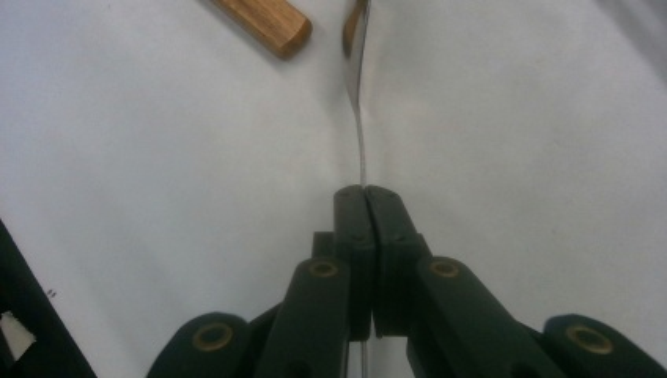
How much is the distance from point (405, 98) to point (631, 123), in mm?
78 millimeters.

How far back from the lens is point (405, 98), in mm?
119 millimeters.

Please tell me the depth of point (189, 194) as seen from the camera. In mm, please.
119 millimeters.

Tell me the distance from the viewpoint to point (603, 70). In mm, please.
117 millimeters.

